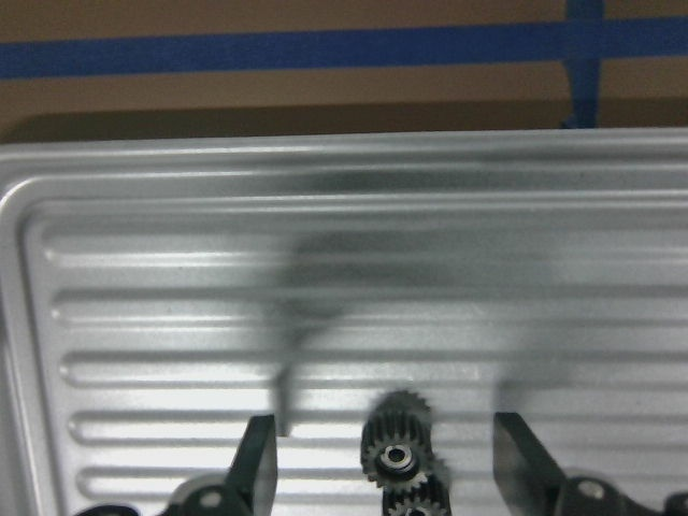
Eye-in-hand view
(1) Jaw opening for the small black toothed bearing gear at (395, 441)?
Solution: ~0.8 in
